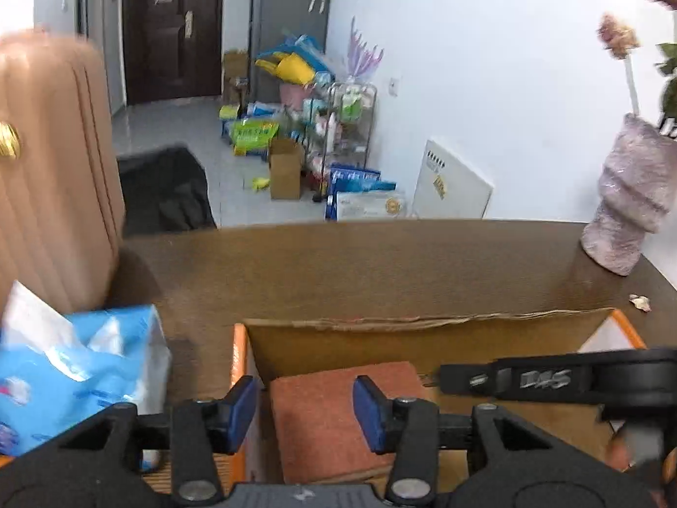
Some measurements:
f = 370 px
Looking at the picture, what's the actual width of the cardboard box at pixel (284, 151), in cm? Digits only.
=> 17.1
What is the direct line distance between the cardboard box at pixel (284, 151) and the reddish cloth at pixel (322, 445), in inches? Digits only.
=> 76.6
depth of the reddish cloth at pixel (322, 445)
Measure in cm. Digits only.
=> 19.3
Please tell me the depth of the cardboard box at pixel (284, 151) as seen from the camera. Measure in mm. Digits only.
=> 1925
